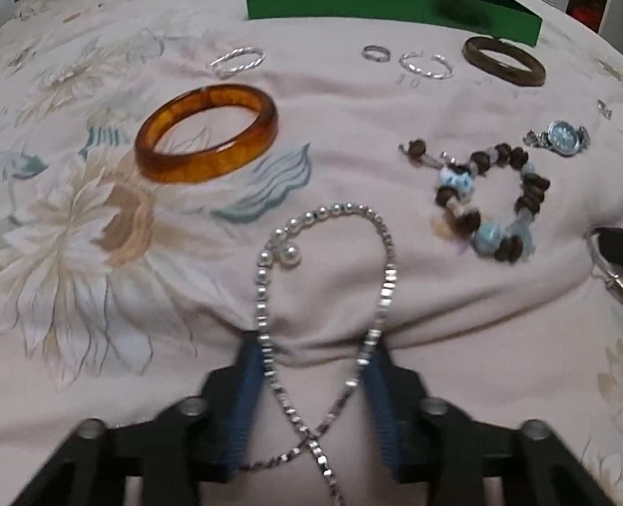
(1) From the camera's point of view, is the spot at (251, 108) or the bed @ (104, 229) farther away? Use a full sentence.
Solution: Depth comparison of the bed @ (104, 229) and the spot at (251, 108): the farther is the spot at (251, 108).
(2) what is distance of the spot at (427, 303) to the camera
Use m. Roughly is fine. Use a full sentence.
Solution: In this image, the depth of the spot at (427, 303) is roughly 0.11 metres.
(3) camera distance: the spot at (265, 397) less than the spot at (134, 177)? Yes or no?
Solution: Yes
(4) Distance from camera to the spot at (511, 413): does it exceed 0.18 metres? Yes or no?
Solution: No
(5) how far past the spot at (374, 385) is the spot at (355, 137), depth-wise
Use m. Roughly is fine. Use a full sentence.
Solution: Compared with the spot at (374, 385), the spot at (355, 137) is farther from the lens by 0.07 metres.
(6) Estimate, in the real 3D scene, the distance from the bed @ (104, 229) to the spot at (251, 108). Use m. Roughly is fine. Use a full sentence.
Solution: The distance from the bed @ (104, 229) to the spot at (251, 108) is 0.10 metres.
